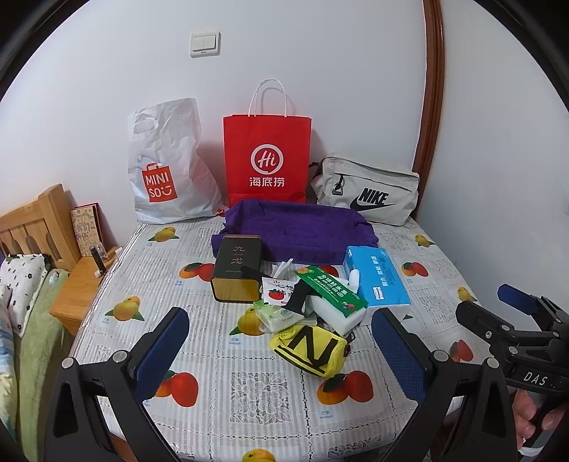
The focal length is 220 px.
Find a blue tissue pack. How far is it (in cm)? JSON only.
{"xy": [382, 288], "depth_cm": 33.3}
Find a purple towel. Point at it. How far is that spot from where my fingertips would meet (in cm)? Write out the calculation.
Where the fingertips would meet: at (280, 303), depth ≈ 13.1 cm
Purple towel: at (307, 233), depth ≈ 54.7 cm
Ahead = object depth - fingertip depth = 54.7 - 13.1 = 41.6 cm
Right of the fingertips ≈ 6.6 cm
Down from the fingertips ≈ -6.9 cm
Total distance = √(ahead² + right² + down²) = √(41.6² + 6.6² + (-6.9)²) = 42.7 cm
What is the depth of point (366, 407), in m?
0.22
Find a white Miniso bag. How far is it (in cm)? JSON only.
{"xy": [174, 186], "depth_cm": 46.8}
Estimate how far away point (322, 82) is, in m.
0.53
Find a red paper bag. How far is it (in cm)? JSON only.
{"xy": [267, 150], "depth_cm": 52.7}
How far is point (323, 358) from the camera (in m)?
0.27
